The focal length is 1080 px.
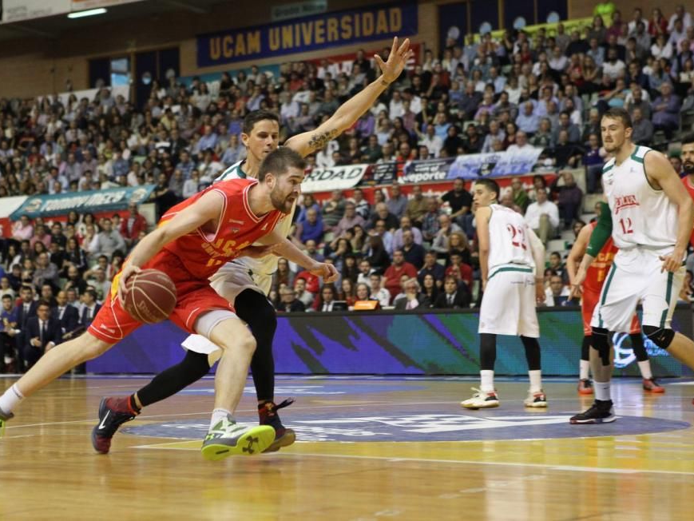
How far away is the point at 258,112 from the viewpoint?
6536mm

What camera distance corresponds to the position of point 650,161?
7.40m

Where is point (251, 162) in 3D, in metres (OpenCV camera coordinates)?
(-0.59, -0.60, 6.62)

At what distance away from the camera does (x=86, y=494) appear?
4.59m

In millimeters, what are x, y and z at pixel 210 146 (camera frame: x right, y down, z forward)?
(-3296, -2747, 25973)

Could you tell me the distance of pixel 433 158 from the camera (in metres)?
20.6

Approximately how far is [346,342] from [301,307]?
137 centimetres

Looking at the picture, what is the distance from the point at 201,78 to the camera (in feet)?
108

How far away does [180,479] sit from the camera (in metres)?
5.01

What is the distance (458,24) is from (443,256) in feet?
41.9

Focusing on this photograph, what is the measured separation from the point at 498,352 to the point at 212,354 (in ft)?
30.3

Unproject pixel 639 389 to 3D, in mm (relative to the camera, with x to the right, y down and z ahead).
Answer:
(3146, 1388, 11646)

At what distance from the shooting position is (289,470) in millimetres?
5329

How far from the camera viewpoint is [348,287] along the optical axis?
17330mm

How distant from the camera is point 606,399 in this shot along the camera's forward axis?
7522 mm

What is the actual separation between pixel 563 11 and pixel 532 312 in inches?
740

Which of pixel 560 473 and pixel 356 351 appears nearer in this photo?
pixel 560 473

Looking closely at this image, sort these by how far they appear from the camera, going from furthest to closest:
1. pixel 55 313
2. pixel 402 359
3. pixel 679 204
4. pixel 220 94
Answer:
pixel 220 94 > pixel 55 313 > pixel 402 359 > pixel 679 204

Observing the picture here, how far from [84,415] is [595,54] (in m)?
15.2

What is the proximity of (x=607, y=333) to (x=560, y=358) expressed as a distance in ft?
23.4

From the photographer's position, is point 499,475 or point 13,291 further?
point 13,291

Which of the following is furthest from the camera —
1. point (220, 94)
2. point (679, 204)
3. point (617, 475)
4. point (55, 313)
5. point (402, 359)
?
point (220, 94)

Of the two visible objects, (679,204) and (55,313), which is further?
(55,313)
